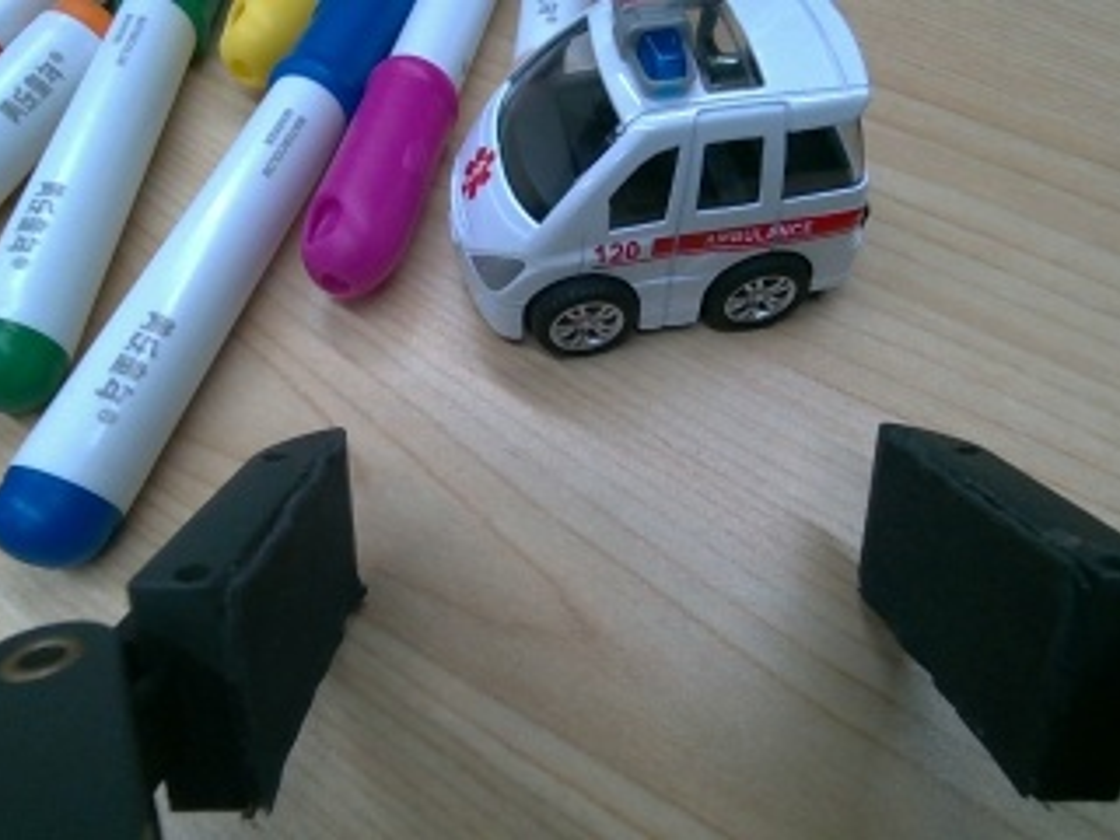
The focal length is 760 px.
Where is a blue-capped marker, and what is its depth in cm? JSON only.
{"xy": [85, 460], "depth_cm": 9.9}
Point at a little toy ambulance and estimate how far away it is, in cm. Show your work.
Position in the image: (656, 183)
Edge pixels: (453, 178), (862, 178)
Apparent size = 862 - 453 = 409 px
Actual size ≈ 6.0 cm
Depth = focal length · actual size / apparent size = 760 · 6.0 / 409 = 11.1 cm
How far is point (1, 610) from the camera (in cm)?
10.2
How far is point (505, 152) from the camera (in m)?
0.112
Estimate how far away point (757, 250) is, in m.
0.113
